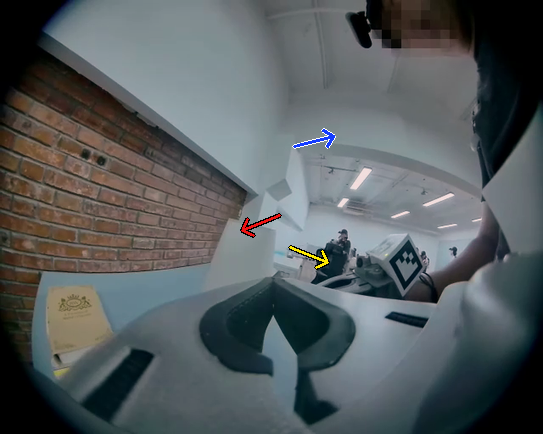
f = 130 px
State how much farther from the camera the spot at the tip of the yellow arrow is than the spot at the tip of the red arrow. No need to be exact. Approximately 150 cm
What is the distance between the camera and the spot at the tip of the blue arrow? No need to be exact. Approximately 120 cm
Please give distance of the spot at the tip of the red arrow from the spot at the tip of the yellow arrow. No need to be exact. Approximately 186 cm
